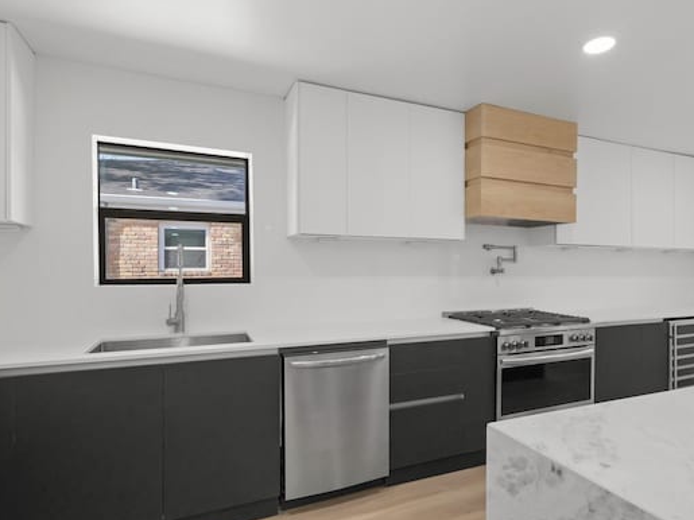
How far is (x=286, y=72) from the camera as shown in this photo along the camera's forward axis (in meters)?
2.43

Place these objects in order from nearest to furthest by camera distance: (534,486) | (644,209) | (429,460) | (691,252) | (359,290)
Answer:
(534,486) → (429,460) → (359,290) → (644,209) → (691,252)

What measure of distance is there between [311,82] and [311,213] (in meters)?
0.78

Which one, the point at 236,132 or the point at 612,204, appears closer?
the point at 236,132

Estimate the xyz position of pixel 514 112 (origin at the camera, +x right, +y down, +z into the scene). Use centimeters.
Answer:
(116, -102, 286)

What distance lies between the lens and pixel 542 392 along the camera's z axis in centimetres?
270

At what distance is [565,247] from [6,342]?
12.8 ft

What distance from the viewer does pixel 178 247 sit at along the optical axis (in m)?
2.51

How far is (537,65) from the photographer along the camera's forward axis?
2272 mm

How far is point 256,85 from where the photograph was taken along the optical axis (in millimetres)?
2624

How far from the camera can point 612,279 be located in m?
3.87

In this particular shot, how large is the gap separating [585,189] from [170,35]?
3.11 m

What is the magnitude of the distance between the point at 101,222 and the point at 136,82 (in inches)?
32.6

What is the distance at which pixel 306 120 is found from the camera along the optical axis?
252 cm

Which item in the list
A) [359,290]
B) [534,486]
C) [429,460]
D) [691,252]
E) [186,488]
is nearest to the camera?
[534,486]

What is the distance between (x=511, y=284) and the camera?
11.2 ft

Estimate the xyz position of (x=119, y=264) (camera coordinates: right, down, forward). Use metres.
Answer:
(-1.32, 0.03, 2.54)

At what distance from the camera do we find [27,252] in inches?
91.0

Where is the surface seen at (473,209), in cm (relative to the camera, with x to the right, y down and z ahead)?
(88, -35, 285)

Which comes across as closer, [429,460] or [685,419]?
[685,419]

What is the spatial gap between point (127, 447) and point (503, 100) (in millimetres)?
2875

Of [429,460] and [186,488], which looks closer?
[186,488]

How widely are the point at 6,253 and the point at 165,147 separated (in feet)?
3.20
